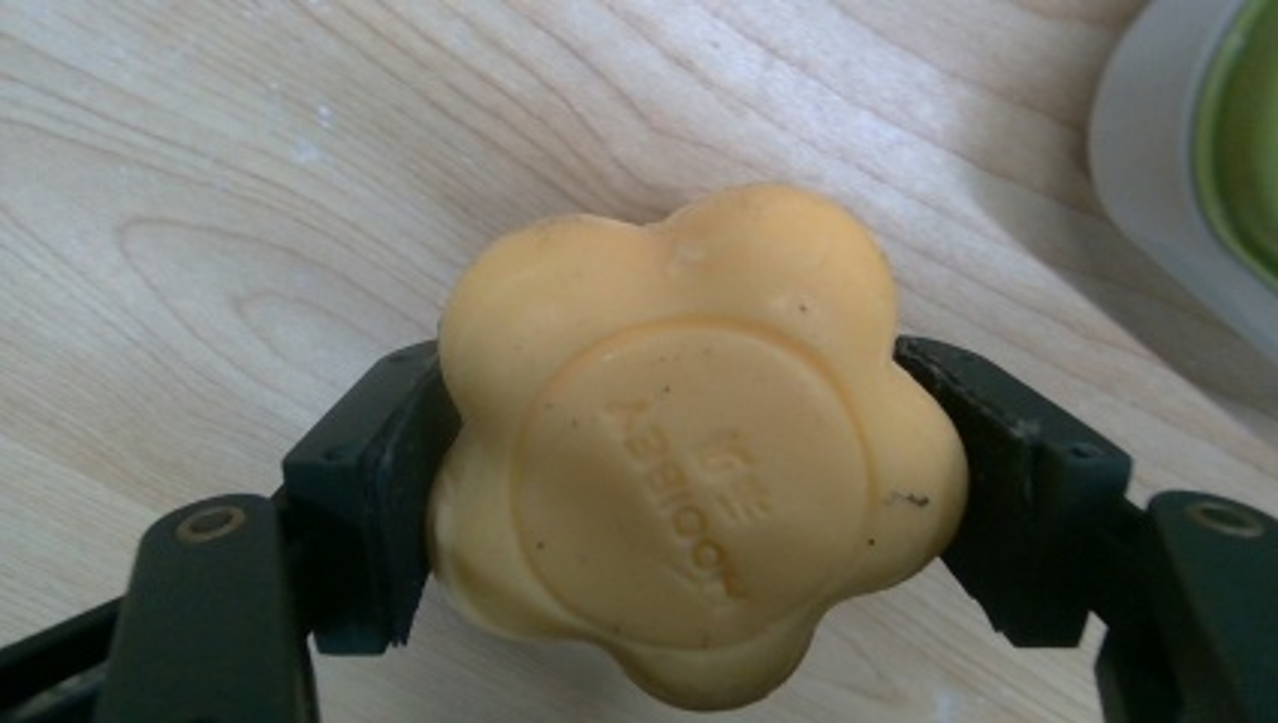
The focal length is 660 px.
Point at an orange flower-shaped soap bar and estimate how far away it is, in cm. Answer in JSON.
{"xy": [703, 480], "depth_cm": 6.5}
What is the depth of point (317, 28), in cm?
10.0
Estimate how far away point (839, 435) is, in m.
0.066
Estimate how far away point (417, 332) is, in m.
0.115
